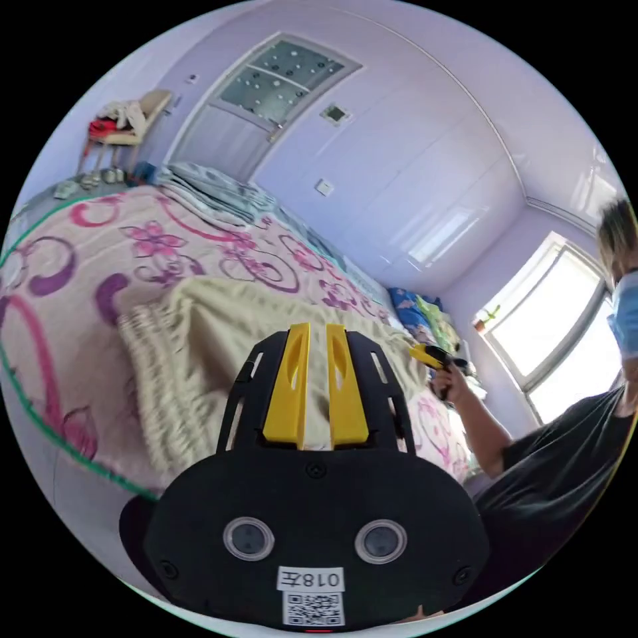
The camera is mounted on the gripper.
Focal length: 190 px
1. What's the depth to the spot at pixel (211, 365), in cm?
That's 23.0 cm.
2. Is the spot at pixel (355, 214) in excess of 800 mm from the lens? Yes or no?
Yes
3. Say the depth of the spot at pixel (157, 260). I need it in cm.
Close to 31.5 cm.
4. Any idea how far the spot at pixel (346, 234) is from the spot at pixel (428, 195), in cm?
Close to 111.1 cm.
